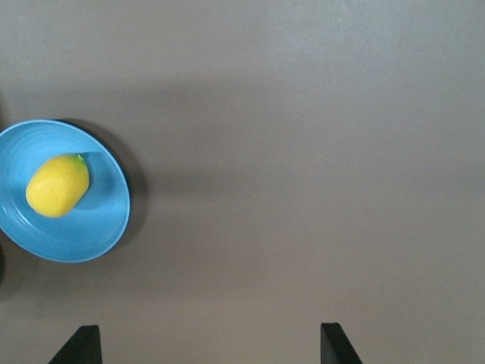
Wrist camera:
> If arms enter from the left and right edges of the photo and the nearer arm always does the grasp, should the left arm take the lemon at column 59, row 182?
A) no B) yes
B
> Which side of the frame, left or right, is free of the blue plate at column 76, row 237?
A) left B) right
B
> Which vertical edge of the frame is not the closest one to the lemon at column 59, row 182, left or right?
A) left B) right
B
